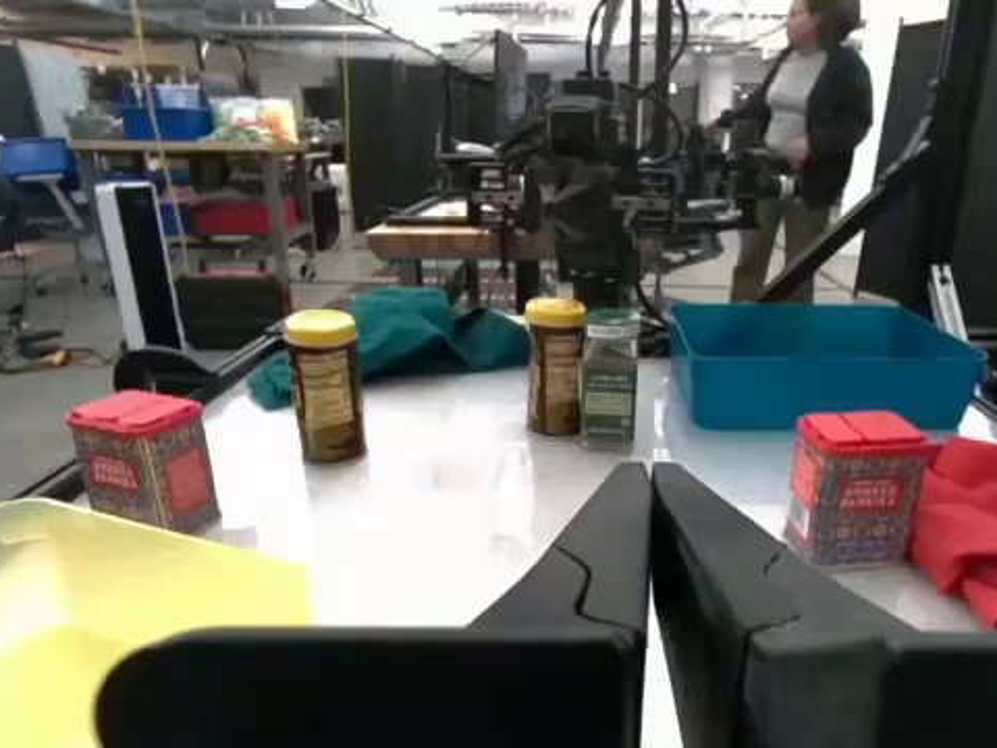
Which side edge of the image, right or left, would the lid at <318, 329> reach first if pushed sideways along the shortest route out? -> left
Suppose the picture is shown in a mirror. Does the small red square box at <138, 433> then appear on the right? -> yes
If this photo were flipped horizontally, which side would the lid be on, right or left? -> right
